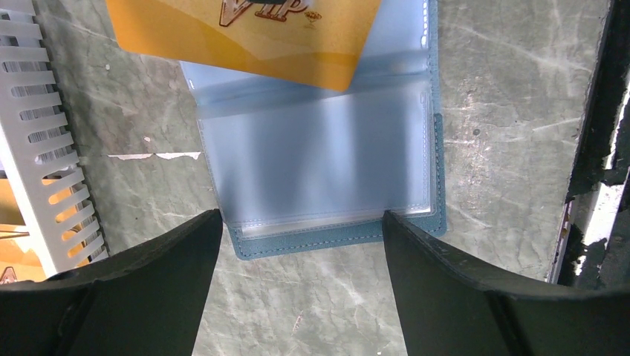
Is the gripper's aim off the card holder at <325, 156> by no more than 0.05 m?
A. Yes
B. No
A.

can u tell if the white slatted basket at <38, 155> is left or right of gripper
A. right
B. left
B.

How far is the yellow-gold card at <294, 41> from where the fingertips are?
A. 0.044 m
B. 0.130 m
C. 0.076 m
C.

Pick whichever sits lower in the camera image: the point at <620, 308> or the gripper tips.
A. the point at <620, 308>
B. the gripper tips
A.

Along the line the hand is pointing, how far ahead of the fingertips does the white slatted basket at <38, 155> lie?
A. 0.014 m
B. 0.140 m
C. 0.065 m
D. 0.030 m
A.

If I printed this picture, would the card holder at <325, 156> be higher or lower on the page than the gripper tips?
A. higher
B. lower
A.

